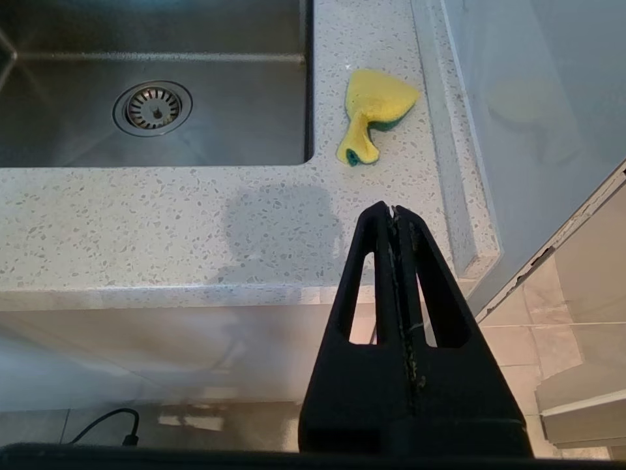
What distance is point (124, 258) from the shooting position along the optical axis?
29.1 cm

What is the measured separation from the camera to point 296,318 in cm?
33.1

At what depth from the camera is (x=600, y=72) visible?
0.515 ft

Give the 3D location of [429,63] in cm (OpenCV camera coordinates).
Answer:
(9.7, -14.2, 34.0)

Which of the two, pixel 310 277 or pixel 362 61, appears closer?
pixel 310 277

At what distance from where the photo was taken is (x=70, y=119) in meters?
0.642

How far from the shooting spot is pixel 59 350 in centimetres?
40.8

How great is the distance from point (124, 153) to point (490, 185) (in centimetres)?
52.1

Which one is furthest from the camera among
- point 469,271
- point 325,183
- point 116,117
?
point 116,117

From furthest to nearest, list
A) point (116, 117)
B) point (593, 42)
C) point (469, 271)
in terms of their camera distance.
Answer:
1. point (116, 117)
2. point (469, 271)
3. point (593, 42)

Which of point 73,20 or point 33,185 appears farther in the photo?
point 73,20

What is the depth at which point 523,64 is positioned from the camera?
0.215 m

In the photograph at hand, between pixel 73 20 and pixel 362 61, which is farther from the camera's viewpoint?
pixel 73 20

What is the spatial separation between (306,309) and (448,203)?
0.129m

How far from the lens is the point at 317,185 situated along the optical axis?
31.3cm

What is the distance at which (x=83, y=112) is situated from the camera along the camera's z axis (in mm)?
648

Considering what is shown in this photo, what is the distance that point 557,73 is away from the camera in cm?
18.6

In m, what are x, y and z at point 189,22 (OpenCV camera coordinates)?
(-0.183, -0.318, 0.645)

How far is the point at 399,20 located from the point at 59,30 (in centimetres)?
53.6

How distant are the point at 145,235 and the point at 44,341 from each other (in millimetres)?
176

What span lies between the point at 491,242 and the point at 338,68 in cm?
21.7

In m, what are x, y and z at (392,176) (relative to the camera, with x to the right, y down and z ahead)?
(0.061, -0.044, 0.315)

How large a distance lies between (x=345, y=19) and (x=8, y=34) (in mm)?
554
